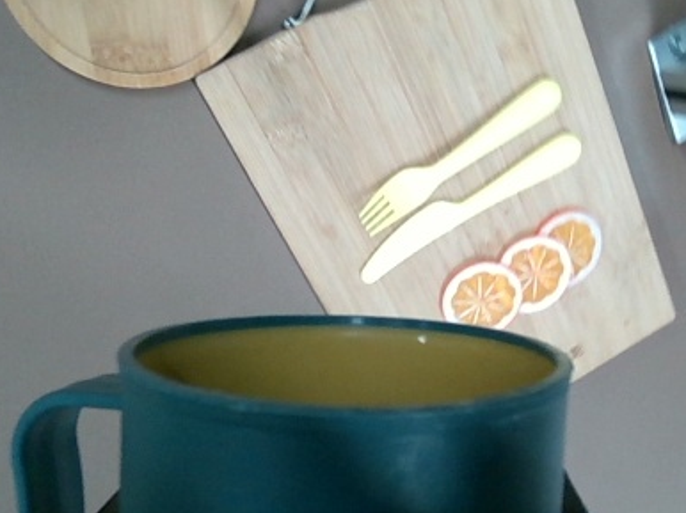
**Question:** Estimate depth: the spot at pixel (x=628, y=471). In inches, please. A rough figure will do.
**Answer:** About 23 in from the camera.

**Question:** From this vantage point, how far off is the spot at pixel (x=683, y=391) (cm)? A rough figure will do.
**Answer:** The camera is 58 cm from the spot at pixel (x=683, y=391).

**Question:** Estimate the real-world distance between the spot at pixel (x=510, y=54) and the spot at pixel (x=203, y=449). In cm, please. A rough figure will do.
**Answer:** Just about 40 cm.

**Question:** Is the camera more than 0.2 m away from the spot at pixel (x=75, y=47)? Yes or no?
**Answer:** Yes

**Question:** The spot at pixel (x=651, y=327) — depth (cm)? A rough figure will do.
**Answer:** Estimated at 53 cm.

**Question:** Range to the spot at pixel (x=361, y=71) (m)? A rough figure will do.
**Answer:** 0.42 m or so.

